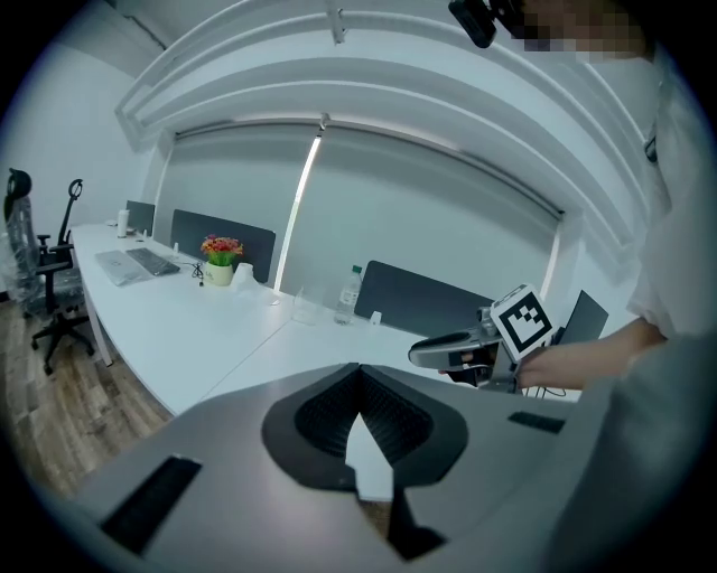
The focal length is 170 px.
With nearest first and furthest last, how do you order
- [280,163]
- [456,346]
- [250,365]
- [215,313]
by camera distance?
1. [456,346]
2. [250,365]
3. [215,313]
4. [280,163]

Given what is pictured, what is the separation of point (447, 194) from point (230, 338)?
114.4 centimetres

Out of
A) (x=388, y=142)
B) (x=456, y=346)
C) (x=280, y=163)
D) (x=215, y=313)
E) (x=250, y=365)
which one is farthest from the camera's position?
(x=280, y=163)

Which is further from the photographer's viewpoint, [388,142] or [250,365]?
[388,142]

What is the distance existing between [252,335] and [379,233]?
0.768 meters

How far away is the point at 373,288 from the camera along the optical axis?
2.159 ft

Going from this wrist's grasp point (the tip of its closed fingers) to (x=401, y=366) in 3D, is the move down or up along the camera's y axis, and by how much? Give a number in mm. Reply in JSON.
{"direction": "down", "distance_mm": 188}

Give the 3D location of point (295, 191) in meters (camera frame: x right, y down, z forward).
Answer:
(-0.378, -0.545, 0.913)

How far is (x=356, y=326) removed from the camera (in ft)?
2.051

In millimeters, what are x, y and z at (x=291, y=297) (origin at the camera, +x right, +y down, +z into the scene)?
(-287, 63, 703)

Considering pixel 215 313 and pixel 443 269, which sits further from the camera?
pixel 443 269

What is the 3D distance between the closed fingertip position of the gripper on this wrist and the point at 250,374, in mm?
299

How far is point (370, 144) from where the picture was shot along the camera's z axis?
2.712 ft

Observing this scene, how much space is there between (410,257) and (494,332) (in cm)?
77.5

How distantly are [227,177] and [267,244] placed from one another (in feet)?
2.845

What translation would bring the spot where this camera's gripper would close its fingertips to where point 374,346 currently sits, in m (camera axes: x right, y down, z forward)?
(0.045, 0.152, 0.412)

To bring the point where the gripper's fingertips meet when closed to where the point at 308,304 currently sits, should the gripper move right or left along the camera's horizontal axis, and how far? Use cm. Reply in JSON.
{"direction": "left", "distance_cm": 16.9}

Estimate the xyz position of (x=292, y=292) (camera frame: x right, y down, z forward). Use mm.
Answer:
(-408, 63, 1019)

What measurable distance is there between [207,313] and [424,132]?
129.5cm

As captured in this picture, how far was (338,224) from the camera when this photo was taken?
0.923 metres

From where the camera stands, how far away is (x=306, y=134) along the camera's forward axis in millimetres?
843

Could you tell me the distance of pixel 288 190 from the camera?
36.00 inches

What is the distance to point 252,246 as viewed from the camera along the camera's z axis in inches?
25.95

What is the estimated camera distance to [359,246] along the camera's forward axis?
3.059ft

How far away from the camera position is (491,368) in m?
0.175

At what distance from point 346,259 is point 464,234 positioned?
27.24 inches

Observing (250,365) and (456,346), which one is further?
(250,365)
